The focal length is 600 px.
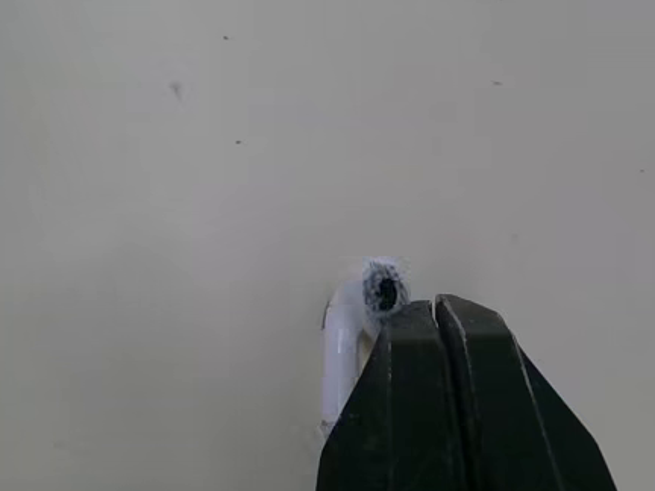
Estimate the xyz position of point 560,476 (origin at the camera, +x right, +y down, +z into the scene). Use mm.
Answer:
(24, 24, 58)

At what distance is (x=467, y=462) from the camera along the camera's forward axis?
6.1cm

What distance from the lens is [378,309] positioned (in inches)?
4.22

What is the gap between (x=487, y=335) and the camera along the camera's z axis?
7.3 centimetres

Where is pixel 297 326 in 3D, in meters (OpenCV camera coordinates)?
(-0.005, 0.014, 0.106)

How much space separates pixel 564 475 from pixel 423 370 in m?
0.019

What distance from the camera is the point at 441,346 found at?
0.243 ft

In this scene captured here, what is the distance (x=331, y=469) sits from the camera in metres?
0.061

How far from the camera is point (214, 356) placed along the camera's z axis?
0.104m

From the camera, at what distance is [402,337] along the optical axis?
3.00 inches

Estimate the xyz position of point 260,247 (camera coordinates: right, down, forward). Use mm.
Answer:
(-12, 0, 111)

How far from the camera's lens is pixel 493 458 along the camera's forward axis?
0.194 ft

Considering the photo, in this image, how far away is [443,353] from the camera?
2.88 inches

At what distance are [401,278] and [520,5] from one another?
7.6 cm
